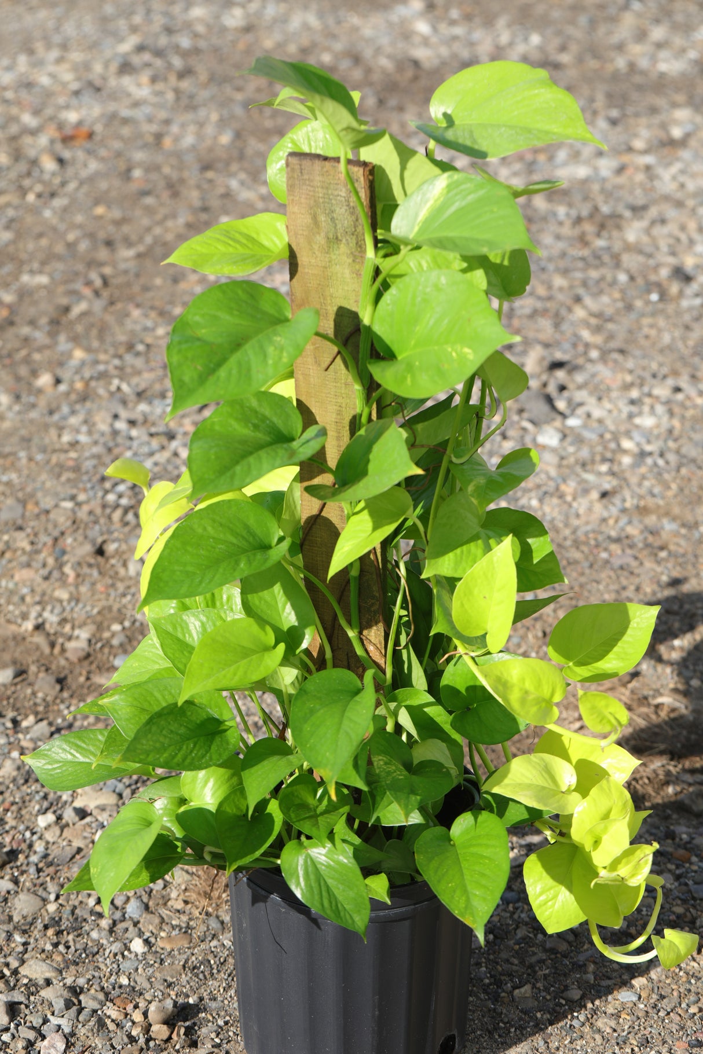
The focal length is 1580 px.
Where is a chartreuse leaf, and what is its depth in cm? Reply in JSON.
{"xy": [503, 111], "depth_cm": 153.4}
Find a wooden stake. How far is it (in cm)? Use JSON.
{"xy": [328, 373], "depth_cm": 166.5}
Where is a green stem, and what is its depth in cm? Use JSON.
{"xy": [450, 450], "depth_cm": 169.2}
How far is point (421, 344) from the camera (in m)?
1.500
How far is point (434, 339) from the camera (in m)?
1.486
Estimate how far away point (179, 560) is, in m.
1.537
